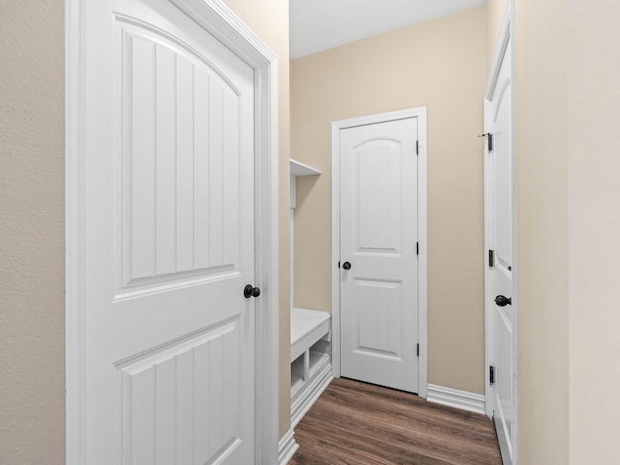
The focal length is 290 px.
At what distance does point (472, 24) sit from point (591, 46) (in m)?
1.89

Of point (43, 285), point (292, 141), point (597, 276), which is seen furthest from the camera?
point (292, 141)

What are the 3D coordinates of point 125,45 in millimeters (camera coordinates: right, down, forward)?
(-535, -541, 846)

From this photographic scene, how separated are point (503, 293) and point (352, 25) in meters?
2.07

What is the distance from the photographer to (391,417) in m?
1.86

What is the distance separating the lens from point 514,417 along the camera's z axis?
3.79 ft

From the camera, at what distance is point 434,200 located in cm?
209

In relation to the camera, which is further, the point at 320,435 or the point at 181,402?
the point at 320,435

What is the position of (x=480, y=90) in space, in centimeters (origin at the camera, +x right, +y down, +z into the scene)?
(114, -95, 195)

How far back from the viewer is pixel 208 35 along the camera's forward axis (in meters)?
1.14

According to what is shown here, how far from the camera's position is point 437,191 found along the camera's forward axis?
2078 mm

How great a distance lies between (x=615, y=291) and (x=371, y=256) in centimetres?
180

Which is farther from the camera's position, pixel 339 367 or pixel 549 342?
pixel 339 367

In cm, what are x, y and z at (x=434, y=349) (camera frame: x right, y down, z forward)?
(88, 83, 208)

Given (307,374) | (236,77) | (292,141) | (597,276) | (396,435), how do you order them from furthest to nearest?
(292,141) → (307,374) → (396,435) → (236,77) → (597,276)

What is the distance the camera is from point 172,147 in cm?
99

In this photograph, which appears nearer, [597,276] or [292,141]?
[597,276]

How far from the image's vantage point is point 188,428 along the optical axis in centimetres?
105

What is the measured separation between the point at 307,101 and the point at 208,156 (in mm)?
1677

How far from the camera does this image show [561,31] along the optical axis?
646mm

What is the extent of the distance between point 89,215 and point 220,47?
34.3 inches

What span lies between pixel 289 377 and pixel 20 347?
1231mm

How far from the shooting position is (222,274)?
122cm
